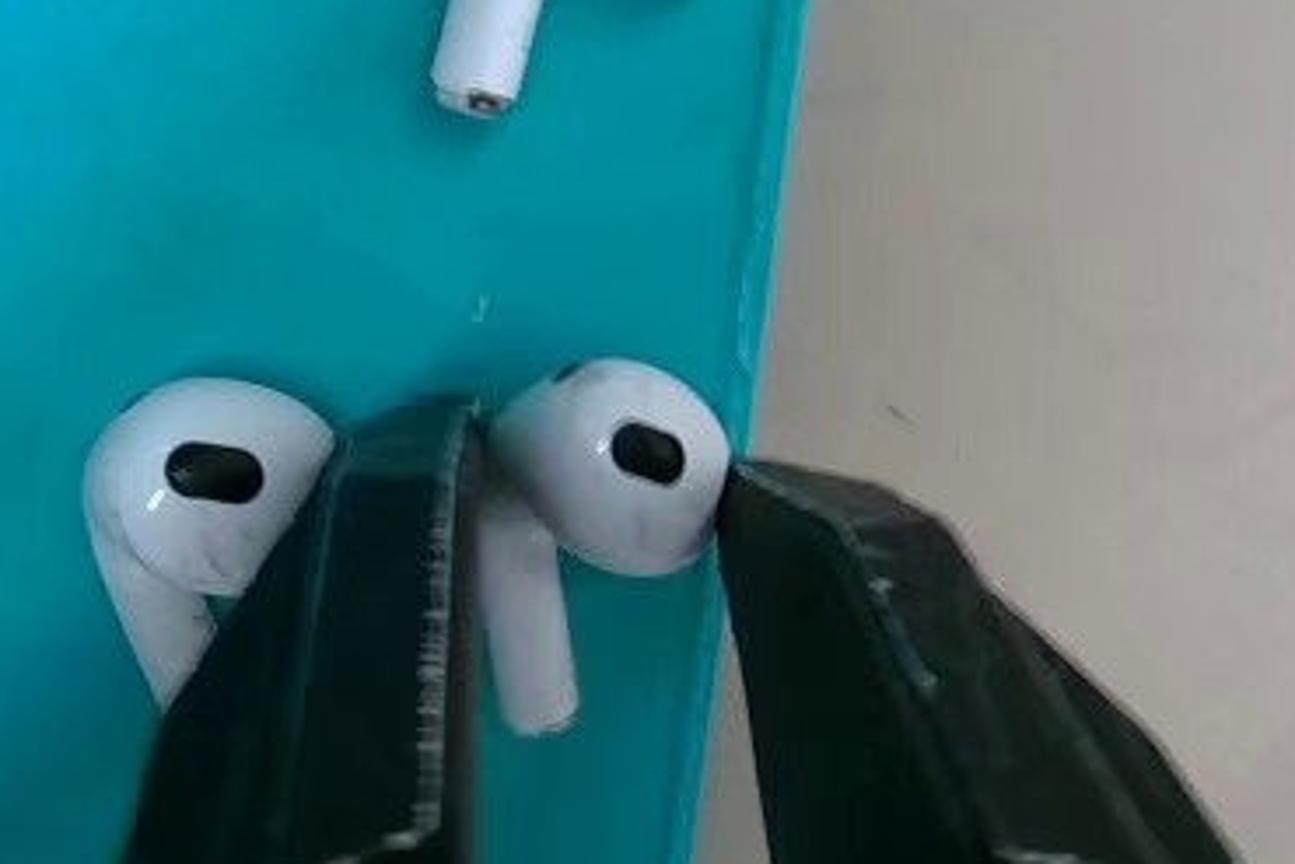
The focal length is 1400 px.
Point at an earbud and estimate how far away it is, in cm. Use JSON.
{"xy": [197, 477], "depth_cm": 9.6}
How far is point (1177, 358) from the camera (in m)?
0.124
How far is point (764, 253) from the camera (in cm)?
11.3
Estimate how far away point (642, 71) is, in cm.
10.6
